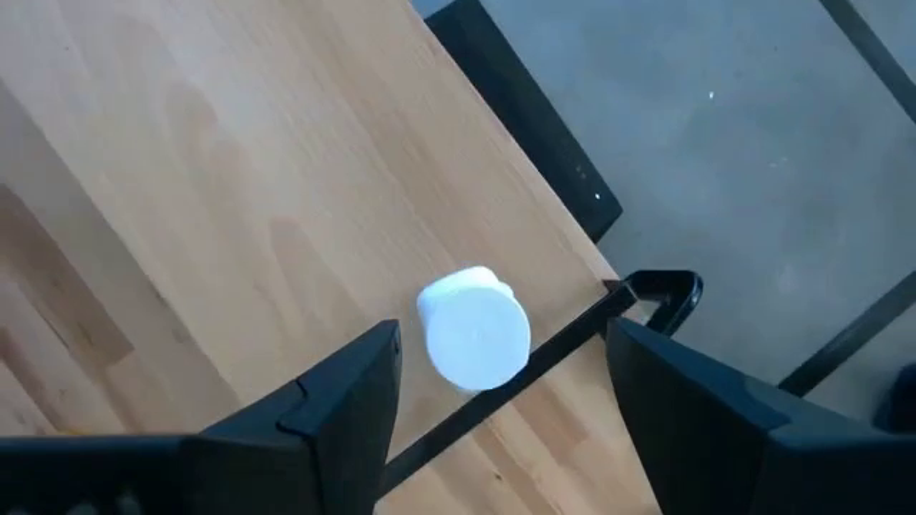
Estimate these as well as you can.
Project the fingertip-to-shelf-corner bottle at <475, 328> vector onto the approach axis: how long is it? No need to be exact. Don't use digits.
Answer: two inches
